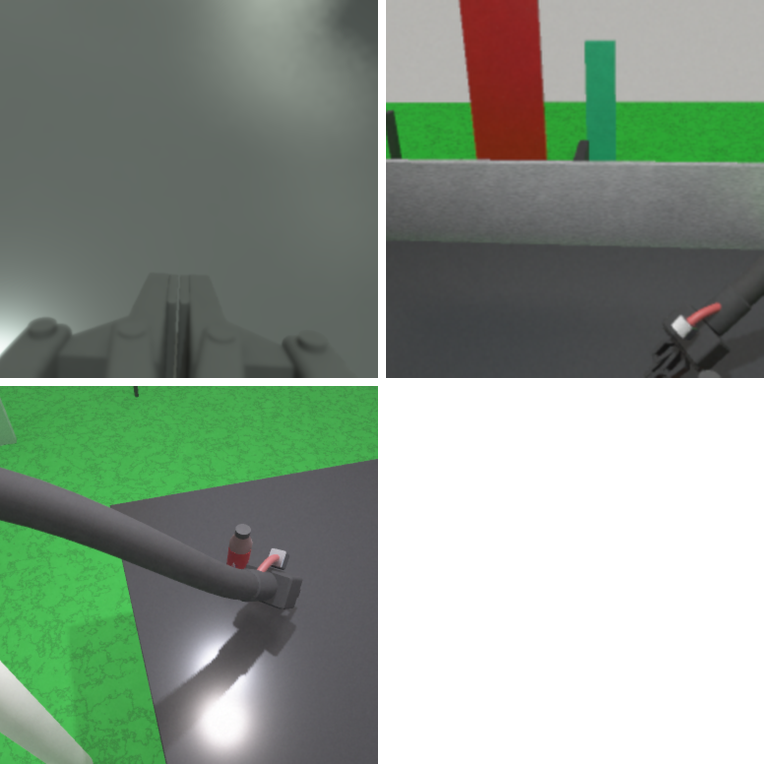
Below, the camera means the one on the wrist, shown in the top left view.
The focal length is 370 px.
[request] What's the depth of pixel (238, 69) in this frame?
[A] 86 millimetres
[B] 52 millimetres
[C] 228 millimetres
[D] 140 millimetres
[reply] C
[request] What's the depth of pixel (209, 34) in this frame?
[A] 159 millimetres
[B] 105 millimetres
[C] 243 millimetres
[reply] C
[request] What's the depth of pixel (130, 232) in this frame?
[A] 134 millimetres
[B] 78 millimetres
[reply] A
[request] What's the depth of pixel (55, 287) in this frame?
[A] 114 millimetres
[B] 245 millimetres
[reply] A
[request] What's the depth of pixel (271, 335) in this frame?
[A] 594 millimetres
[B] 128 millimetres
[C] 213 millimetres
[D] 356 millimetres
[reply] B
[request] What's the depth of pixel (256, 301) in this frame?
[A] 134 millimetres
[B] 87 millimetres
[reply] A
